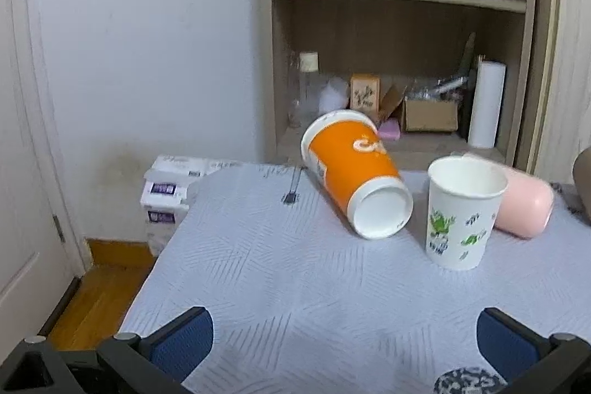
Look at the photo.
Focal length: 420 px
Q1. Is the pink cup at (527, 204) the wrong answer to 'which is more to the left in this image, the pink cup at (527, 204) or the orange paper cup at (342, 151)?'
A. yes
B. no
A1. A

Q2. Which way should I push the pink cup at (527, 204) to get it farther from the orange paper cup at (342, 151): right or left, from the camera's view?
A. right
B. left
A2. A

